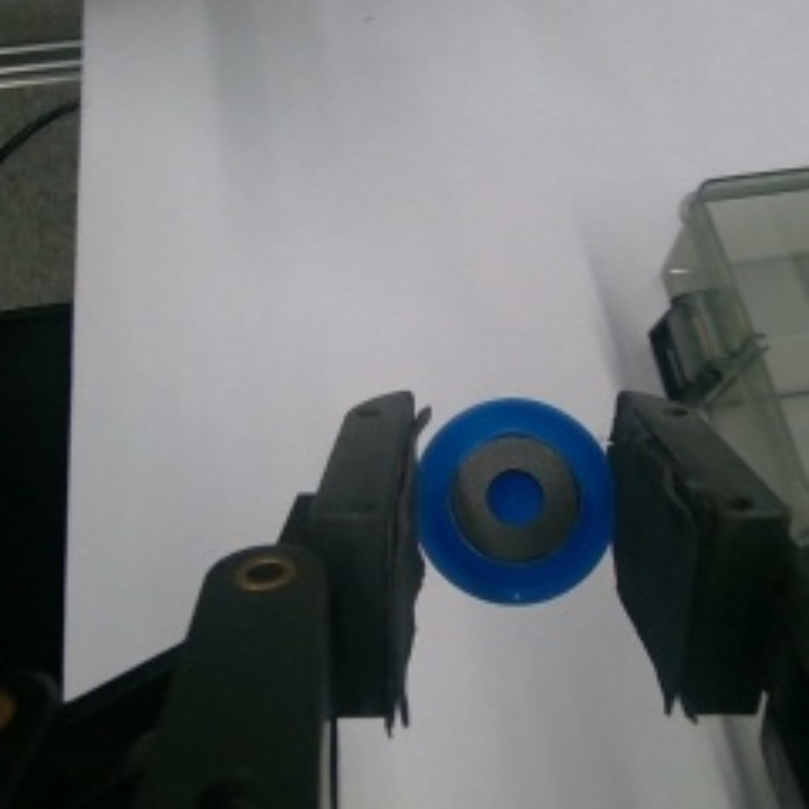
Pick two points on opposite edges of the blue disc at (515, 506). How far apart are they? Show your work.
Physical span ~ 2.4 cm
Opposite edges: (515, 399), (515, 601)
Span in the image = 601 - 399 = 202 px
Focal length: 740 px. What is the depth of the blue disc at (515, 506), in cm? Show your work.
Distance = focal length * physical span / span in the image = 740 * 2.4 / 202 = 8.8 cm
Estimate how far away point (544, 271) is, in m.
0.234
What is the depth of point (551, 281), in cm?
23.3
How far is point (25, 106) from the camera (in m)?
1.066
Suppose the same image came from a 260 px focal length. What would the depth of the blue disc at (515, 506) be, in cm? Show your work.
Distance = focal length * physical span / span in the image = 260 * 2.4 / 202 = 3.1 cm
